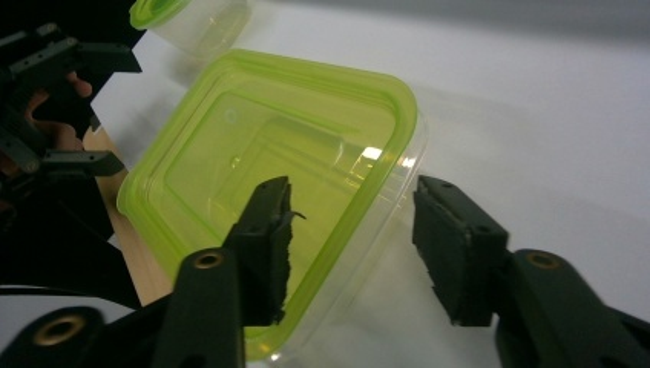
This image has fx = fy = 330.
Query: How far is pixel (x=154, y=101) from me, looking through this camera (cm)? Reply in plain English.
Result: The camera is separated from pixel (x=154, y=101) by 34.1 centimeters.
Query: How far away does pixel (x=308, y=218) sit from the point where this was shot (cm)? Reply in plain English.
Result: The distance between the camera and pixel (x=308, y=218) comes out to 17.7 centimeters.
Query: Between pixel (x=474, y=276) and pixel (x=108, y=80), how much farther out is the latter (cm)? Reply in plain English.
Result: From the camera, pixel (x=108, y=80) is more distant than pixel (x=474, y=276) by 37.1 centimeters.
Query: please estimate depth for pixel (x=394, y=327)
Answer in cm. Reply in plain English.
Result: The distance between the lens and pixel (x=394, y=327) is 13.3 centimeters.
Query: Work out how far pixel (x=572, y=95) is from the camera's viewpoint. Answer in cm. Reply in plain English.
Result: Pixel (x=572, y=95) has a depth from the camera of 13.3 centimeters.
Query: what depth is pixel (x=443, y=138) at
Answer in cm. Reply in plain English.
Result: The z-distance from the camera to pixel (x=443, y=138) is 15.6 centimeters.
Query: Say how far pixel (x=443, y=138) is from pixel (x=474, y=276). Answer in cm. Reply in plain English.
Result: distance from pixel (x=443, y=138) to pixel (x=474, y=276) is roughly 9.6 centimeters
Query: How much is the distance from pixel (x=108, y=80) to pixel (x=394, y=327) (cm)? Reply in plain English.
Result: The distance from pixel (x=108, y=80) to pixel (x=394, y=327) is 48.4 centimeters.
